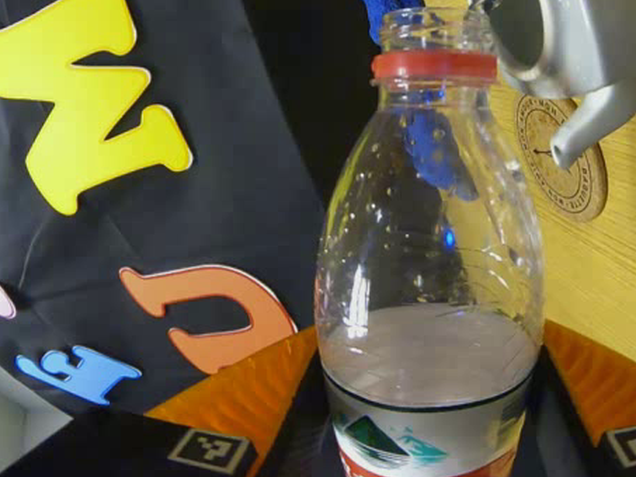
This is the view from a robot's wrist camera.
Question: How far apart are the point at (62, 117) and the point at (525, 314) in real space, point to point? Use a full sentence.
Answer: The distance of the point at (62, 117) from the point at (525, 314) is about 73.1 cm.

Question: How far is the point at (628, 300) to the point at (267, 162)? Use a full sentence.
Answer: The distance separating the point at (628, 300) and the point at (267, 162) is roughly 52.1 cm.

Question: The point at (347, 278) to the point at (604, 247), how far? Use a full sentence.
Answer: The straight-line distance between the point at (347, 278) and the point at (604, 247) is 20.5 cm.

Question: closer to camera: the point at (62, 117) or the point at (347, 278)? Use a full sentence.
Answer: When the point at (62, 117) and the point at (347, 278) are compared by distance to the camera, the closer is the point at (347, 278).

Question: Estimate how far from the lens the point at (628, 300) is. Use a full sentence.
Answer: Measured from the camera, the point at (628, 300) is 22.2 cm away.

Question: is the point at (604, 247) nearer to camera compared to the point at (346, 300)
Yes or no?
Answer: no

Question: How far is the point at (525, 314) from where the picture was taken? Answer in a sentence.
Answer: The distance from the camera to the point at (525, 314) comes out to 9.5 cm.

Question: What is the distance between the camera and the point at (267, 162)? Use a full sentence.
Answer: The distance between the lens and the point at (267, 162) is 64.2 cm.

